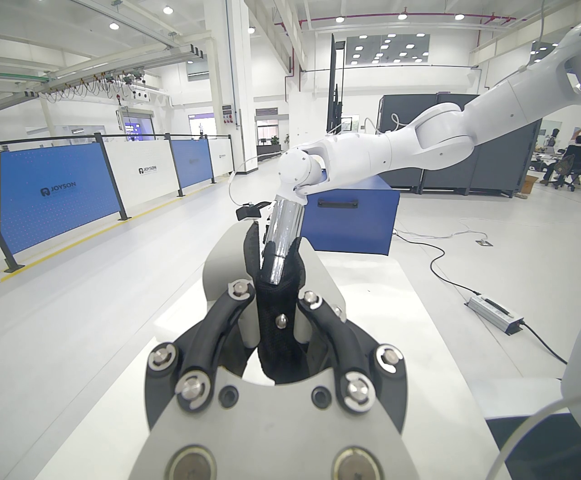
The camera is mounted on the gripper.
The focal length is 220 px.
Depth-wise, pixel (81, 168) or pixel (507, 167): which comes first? pixel (81, 168)
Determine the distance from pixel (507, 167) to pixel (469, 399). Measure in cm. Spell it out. four hundred eighty-eight centimetres
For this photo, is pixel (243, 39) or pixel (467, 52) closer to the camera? pixel (243, 39)
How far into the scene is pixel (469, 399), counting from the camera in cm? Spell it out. thirty-one centimetres
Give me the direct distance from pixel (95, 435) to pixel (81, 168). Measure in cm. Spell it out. three hundred thirty-five centimetres
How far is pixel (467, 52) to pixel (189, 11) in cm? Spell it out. seven hundred fifty-five centimetres
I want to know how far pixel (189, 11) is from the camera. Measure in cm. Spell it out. four hundred forty-two centimetres
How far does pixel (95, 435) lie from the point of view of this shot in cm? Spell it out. twenty-eight centimetres
